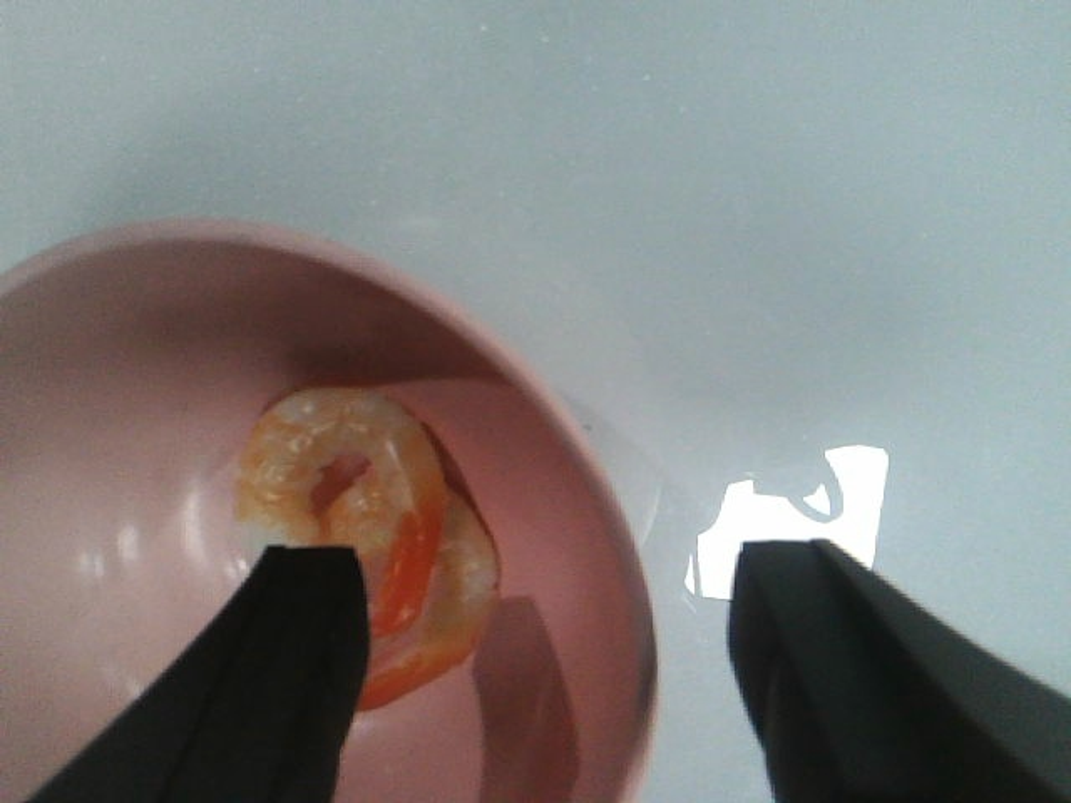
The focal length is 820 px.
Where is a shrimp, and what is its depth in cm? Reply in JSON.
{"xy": [340, 467], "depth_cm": 16.8}
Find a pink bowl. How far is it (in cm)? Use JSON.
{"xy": [151, 335], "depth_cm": 14.8}
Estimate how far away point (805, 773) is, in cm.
8.3
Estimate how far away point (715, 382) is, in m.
0.172
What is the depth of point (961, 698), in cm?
7.4
